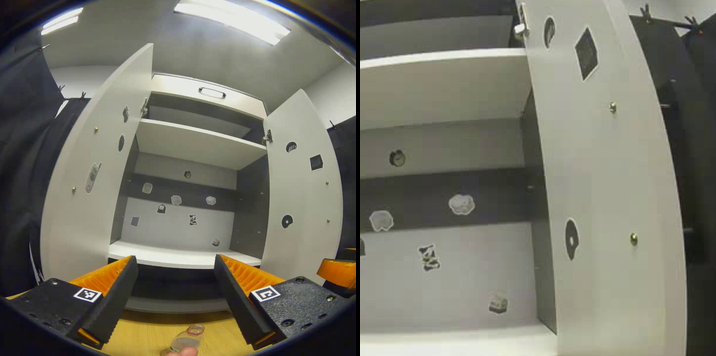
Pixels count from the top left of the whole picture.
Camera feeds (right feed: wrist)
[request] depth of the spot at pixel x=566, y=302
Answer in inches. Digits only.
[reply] 16.4
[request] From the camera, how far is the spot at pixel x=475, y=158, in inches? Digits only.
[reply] 30.7
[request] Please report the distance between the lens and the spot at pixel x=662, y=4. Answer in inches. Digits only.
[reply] 76.6
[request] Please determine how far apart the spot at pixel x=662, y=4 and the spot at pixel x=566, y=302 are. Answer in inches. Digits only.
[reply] 85.4
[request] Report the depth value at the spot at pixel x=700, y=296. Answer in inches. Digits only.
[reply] 38.6
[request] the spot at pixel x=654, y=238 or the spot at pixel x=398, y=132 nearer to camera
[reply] spot at pixel x=654, y=238
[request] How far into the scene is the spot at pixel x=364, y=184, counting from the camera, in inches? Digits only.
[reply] 28.4
